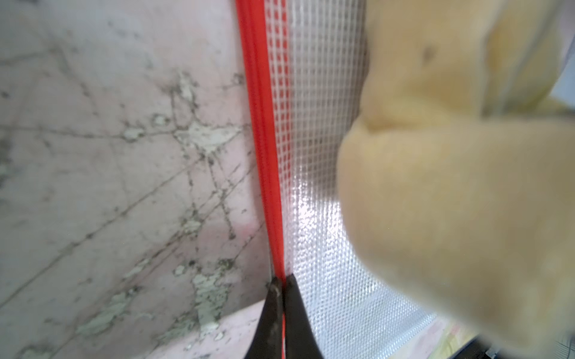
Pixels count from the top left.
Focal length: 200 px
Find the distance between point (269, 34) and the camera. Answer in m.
0.061 m
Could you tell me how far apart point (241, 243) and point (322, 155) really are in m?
0.048 m
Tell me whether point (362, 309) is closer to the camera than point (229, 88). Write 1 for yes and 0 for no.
0
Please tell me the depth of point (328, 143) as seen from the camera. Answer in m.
0.083 m
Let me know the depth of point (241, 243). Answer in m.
0.083 m
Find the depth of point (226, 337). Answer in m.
0.094 m
